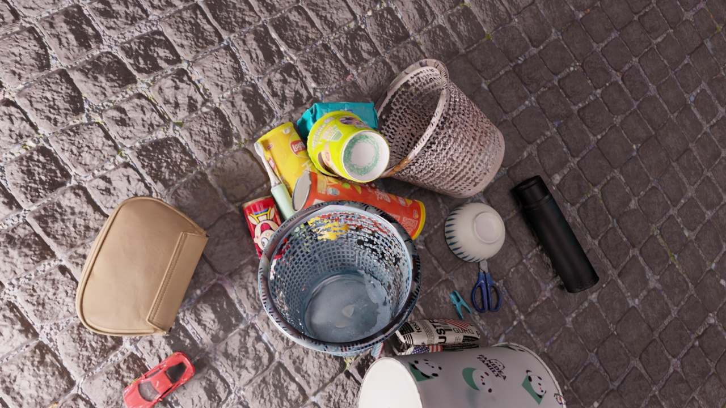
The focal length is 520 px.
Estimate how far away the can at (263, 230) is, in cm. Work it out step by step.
Edge pixels: (243, 204), (260, 257)
Physical size across the line of sight: about 9.3 cm
Size in the image = sqrt((260 - 243)^2 + (257 - 204)^2) = 56 px
Distance from the camera = focal length * physical size / size in the image = 520 * 9.3 / 56 = 86.4 cm
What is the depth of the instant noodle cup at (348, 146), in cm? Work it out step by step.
Edge pixels: (306, 147), (389, 147)
Physical size across the line of sight: about 13.1 cm
Size in the image = 389 - 306 = 83 px
Distance from the camera = focal length * physical size / size in the image = 520 * 13.1 / 83 = 82.1 cm
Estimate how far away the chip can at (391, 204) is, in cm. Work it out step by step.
Edge pixels: (293, 188), (425, 220)
Physical size across the line of sight: about 22.1 cm
Size in the image = sqrt((425 - 293)^2 + (220 - 188)^2) = 136 px
Distance from the camera = focal length * physical size / size in the image = 520 * 22.1 / 136 = 84.5 cm
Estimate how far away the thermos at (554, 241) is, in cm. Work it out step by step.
Edge pixels: (523, 180), (585, 289)
Physical size across the line of sight: about 25.7 cm
Size in the image = sqrt((585 - 523)^2 + (289 - 180)^2) = 125 px
Distance from the camera = focal length * physical size / size in the image = 520 * 25.7 / 125 = 106.9 cm
